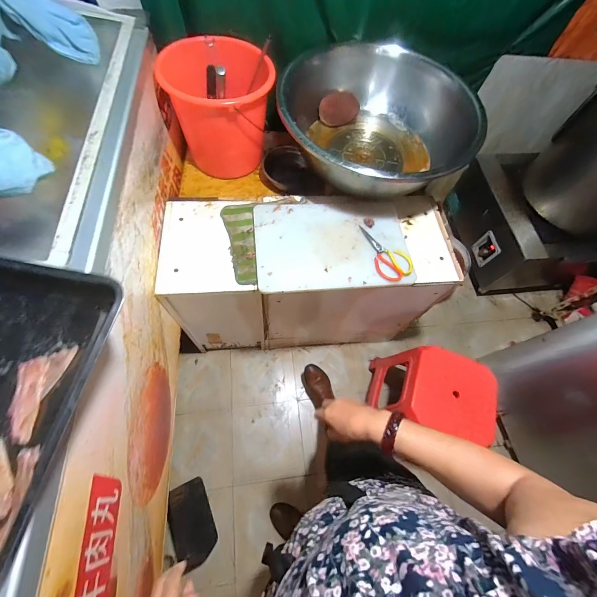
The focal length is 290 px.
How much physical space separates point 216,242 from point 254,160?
490mm

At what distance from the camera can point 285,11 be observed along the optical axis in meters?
1.103

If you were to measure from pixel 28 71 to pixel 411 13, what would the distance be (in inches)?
52.56

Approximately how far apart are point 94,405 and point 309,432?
1.005m

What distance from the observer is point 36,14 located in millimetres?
755

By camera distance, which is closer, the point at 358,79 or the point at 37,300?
the point at 37,300

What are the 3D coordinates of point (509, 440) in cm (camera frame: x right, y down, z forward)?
(98.5, 66.2, 134.9)

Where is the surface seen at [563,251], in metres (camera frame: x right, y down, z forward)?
(1.254, -0.224, 1.367)

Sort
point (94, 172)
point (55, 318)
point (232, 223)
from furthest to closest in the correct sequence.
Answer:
point (232, 223) → point (94, 172) → point (55, 318)

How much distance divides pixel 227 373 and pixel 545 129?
215.1 cm

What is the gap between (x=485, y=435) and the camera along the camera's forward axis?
37.56 inches

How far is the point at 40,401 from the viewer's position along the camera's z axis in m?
0.419

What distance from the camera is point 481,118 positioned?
0.952 m

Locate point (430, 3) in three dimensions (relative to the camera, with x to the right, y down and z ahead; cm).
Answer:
(54.9, -122.3, 119.9)

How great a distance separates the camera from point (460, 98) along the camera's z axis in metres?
0.966

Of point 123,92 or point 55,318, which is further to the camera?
point 123,92

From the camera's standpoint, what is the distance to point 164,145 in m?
1.080

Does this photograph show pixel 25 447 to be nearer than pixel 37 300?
Yes

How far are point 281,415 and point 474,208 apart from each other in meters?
1.565

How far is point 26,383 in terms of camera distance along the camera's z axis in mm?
418

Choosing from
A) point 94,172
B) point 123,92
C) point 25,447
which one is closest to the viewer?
point 25,447

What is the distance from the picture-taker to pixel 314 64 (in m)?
1.010

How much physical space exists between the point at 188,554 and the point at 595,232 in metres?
2.221
